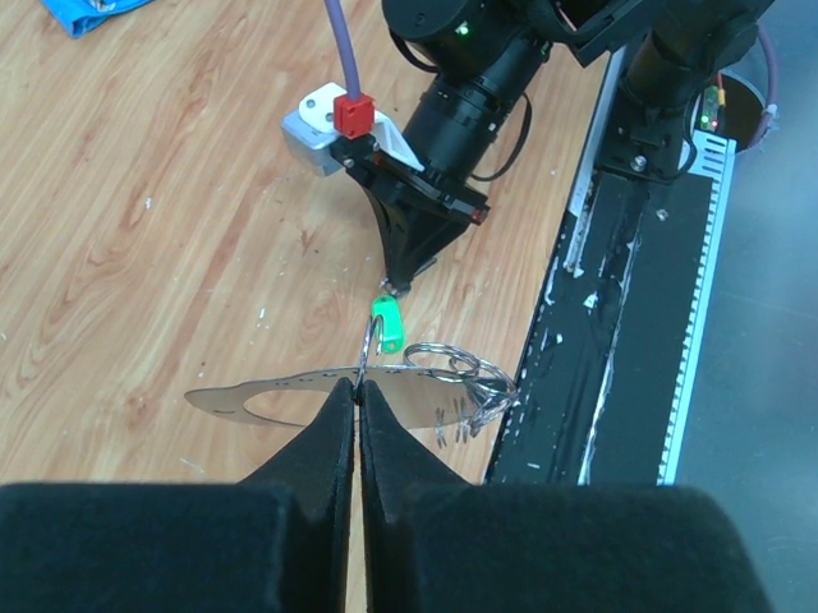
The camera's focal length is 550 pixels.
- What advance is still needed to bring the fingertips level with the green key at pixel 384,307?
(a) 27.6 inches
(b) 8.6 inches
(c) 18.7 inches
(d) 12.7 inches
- b
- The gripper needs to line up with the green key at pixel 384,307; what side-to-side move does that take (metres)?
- Right 0.018 metres.
